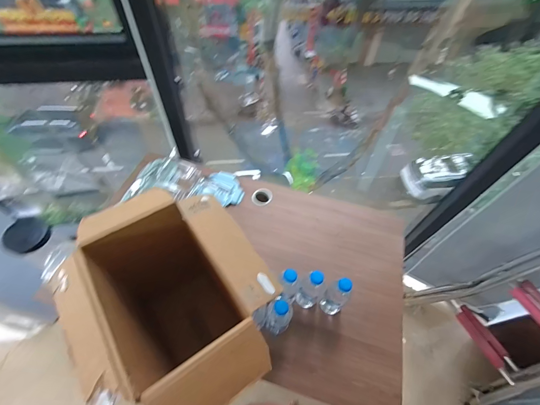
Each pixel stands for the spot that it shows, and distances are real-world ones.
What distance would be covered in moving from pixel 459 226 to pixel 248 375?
1105 millimetres

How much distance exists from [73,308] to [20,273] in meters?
1.32

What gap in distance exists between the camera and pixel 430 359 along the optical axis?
132.0 cm

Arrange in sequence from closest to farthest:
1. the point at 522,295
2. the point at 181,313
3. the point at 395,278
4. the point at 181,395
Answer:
the point at 181,395 → the point at 181,313 → the point at 395,278 → the point at 522,295

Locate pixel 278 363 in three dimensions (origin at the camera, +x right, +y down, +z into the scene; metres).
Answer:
(0.023, 0.408, 0.680)

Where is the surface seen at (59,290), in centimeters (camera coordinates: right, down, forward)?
(-32.4, 13.6, 41.2)

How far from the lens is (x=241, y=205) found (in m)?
0.94

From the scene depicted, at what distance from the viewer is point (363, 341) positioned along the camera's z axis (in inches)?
27.27

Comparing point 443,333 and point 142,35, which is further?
point 443,333

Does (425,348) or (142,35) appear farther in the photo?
(425,348)

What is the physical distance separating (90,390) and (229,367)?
0.18m

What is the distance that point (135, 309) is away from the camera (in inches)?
24.01

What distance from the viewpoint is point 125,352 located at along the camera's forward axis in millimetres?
622

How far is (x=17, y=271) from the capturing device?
1.29 metres

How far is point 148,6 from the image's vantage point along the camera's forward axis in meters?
0.74

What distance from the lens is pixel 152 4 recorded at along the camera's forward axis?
0.76 m

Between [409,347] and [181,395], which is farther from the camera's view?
[409,347]

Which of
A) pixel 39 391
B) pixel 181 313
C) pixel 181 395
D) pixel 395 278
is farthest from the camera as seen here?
pixel 39 391

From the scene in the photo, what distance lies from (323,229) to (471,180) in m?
0.61

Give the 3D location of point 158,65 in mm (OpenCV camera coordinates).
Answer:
(-342, -422, 826)

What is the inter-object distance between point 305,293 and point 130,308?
1.358 feet

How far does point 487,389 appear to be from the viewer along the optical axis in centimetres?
111.6

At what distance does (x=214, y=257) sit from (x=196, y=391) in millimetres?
181
